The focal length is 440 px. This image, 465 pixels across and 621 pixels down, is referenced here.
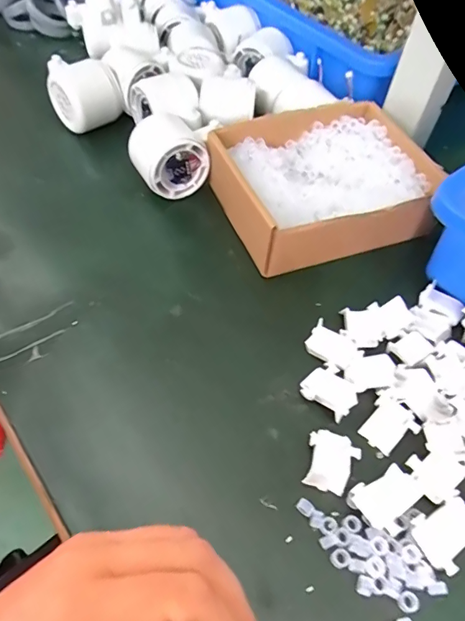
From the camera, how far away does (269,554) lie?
0.236 metres

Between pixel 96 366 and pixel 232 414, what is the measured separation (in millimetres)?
95

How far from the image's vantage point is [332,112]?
1.356ft

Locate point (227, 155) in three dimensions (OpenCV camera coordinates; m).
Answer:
(-0.004, -0.135, 0.386)

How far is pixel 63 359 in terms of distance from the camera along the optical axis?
29.7 cm

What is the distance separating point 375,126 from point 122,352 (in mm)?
308

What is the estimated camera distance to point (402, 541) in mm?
238

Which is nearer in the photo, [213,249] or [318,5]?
[213,249]

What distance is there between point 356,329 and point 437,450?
0.312 feet

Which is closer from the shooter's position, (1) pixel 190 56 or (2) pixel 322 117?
(2) pixel 322 117

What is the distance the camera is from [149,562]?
16.6cm

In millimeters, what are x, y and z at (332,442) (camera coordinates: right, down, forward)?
(60, 79, 267)

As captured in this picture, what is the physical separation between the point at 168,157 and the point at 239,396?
0.207 metres

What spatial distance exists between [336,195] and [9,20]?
52.6 cm

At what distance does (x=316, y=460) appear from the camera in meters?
0.260

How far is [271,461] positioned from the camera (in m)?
0.265

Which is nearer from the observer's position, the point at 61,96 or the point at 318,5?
the point at 61,96

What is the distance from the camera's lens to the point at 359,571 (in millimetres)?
231

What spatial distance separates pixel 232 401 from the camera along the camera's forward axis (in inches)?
11.37

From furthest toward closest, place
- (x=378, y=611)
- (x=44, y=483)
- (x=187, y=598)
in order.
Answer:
(x=44, y=483) → (x=378, y=611) → (x=187, y=598)

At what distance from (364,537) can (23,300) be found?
27.3cm

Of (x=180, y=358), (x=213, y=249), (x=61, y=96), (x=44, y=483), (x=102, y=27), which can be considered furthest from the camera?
(x=102, y=27)

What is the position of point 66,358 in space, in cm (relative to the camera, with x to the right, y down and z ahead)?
(-11.1, 3.2, 29.8)
